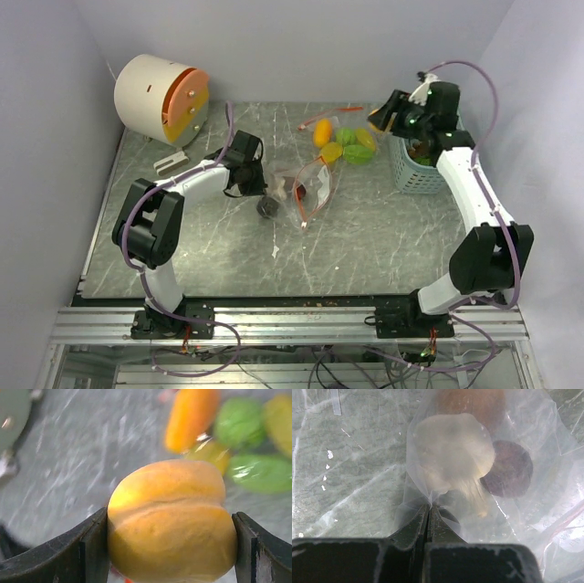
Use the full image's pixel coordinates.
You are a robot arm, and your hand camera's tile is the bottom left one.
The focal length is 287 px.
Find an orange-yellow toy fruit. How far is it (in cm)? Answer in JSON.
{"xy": [169, 523], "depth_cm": 11.6}
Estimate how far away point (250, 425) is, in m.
0.348
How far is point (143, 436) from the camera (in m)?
0.492
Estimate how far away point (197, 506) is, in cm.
12.2
